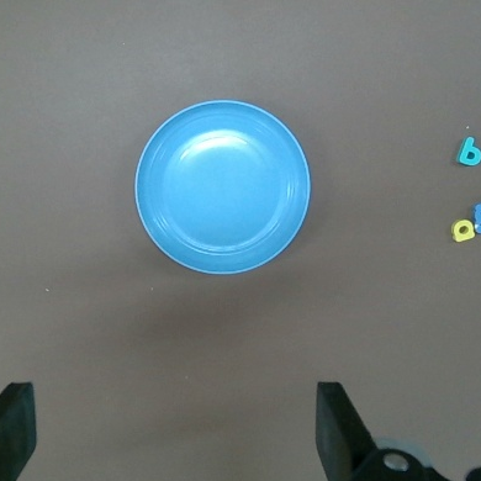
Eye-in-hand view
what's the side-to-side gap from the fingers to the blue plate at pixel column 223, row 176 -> 2.9 centimetres to the right, more or less.
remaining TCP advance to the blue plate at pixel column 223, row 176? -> 40.0 centimetres ahead.
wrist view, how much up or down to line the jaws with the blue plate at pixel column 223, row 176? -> Should be 6.9 centimetres up.
